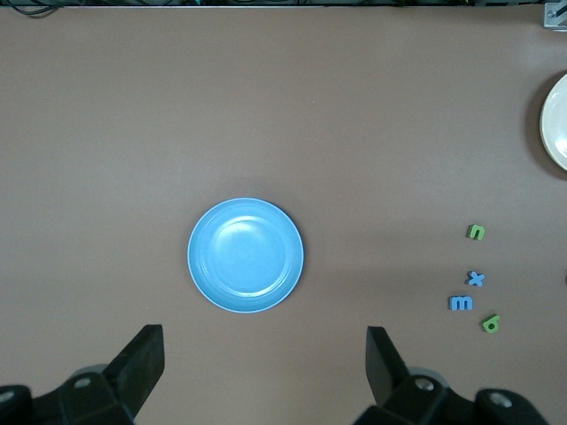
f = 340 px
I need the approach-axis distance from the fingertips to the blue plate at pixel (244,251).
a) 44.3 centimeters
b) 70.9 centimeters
a
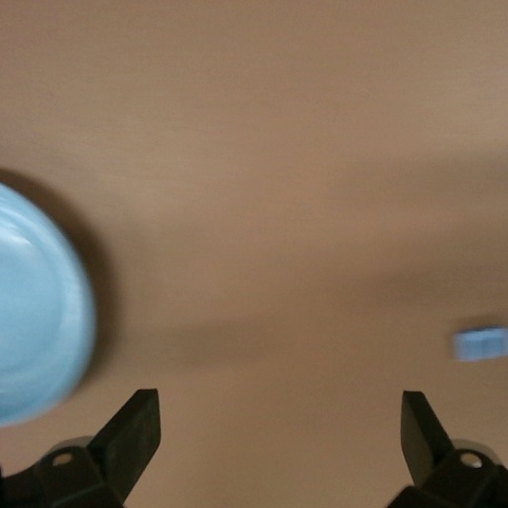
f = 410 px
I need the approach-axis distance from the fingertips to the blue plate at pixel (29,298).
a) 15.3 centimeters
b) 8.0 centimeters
a
